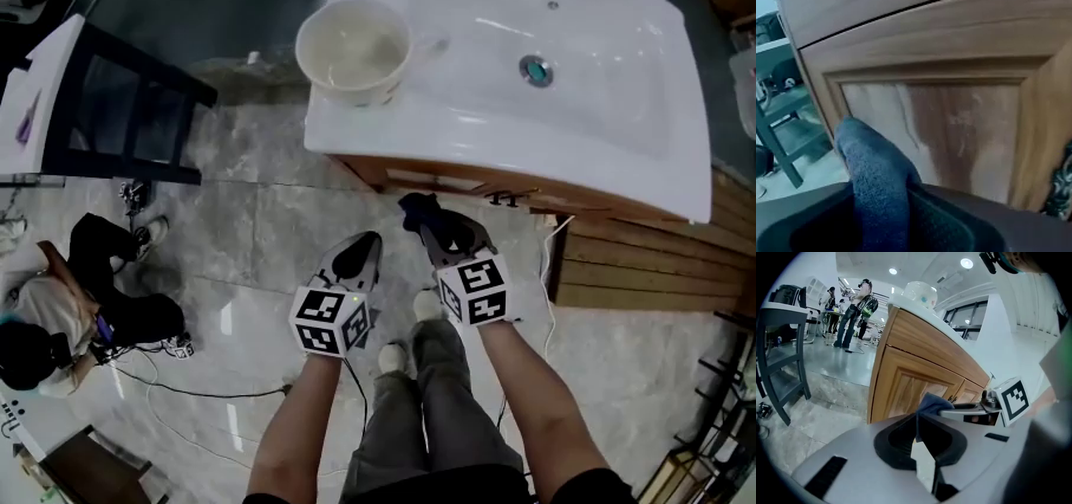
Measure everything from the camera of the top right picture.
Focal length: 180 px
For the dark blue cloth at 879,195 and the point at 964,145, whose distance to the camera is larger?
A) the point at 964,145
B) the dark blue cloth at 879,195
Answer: A
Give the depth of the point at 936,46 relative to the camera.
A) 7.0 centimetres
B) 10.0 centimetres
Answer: B
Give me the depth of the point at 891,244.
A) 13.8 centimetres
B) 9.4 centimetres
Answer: B
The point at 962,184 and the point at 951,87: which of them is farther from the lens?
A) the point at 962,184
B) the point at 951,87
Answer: A
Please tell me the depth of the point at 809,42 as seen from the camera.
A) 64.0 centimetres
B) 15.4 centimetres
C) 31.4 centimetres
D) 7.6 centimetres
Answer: B
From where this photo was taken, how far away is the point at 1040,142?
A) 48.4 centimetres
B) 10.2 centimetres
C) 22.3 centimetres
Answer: B
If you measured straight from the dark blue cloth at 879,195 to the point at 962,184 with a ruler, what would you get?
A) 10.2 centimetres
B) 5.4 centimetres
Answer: A
